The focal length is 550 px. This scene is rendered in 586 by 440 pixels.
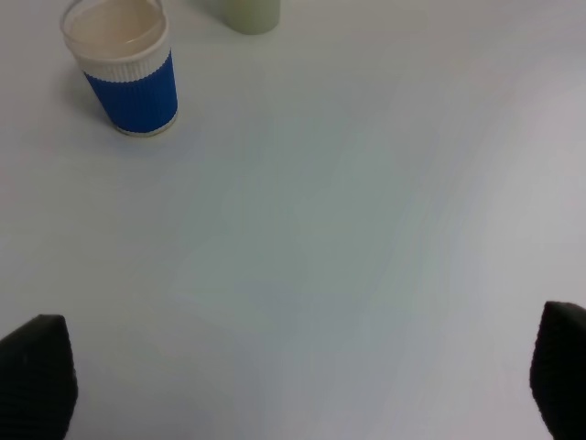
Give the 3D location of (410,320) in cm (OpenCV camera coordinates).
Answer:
(7.8, 6.3, 36.1)

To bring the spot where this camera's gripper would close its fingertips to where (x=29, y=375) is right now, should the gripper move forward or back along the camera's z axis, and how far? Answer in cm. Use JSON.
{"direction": "back", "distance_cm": 2.2}

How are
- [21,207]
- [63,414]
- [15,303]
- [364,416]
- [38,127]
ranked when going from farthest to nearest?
[38,127], [21,207], [15,303], [364,416], [63,414]

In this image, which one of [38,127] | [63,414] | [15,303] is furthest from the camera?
[38,127]

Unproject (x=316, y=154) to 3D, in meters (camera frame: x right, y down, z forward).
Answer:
(0.021, -0.057, 0.452)

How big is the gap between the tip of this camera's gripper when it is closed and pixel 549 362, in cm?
5.0

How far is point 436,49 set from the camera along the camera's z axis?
20.95 inches

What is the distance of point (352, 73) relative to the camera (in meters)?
0.513

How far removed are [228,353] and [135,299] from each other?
0.076m

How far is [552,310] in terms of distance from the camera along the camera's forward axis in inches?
4.64

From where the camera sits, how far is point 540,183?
42.9 cm

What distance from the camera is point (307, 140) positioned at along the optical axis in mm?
461

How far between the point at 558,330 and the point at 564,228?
1.060ft

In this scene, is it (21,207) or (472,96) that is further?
(472,96)

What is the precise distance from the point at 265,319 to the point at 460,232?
0.156 meters

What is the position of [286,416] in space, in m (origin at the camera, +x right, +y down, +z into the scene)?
(-0.003, 0.113, 0.325)

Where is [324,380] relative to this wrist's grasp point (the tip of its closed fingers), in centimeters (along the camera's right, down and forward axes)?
(1.6, 6.5, 21.8)

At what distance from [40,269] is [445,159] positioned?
316mm

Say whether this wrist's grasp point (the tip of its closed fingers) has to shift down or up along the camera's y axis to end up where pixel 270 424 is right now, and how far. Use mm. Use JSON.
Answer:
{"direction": "down", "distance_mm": 86}

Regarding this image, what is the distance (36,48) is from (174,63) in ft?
0.458

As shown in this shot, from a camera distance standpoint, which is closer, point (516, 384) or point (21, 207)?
point (516, 384)

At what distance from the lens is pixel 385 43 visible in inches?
21.20

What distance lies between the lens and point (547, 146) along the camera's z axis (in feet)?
1.485

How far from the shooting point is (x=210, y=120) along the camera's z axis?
18.81 inches

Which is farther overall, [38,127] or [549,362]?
[38,127]

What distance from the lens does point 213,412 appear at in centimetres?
32.7
